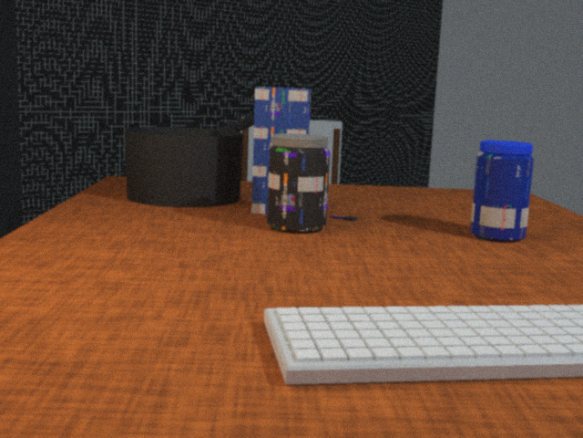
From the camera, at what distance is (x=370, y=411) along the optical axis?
455 millimetres

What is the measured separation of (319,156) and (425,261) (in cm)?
21.3

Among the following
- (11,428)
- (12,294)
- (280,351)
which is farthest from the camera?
(12,294)

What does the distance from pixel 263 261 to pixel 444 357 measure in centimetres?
34.7

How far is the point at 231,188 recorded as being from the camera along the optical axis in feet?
3.892

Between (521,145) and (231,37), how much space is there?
3763 mm

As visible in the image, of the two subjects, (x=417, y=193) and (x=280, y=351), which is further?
(x=417, y=193)

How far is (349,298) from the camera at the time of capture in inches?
27.25

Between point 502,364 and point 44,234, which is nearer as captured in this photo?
point 502,364

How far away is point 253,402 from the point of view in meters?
0.460

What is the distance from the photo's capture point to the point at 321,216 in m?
0.985

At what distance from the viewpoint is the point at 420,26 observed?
581.4 centimetres

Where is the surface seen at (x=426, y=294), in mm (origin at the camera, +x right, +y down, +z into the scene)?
(137, 76, 718)

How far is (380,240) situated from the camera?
3.149 feet

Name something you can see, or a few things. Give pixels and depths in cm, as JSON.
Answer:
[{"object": "pot", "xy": [185, 165], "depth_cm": 112.7}, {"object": "keyboard", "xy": [425, 343], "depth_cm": 53.2}]

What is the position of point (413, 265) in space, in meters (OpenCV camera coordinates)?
(0.142, 0.055, 0.830)

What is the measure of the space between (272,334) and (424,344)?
0.117m

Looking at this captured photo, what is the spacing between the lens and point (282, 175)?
0.964 m
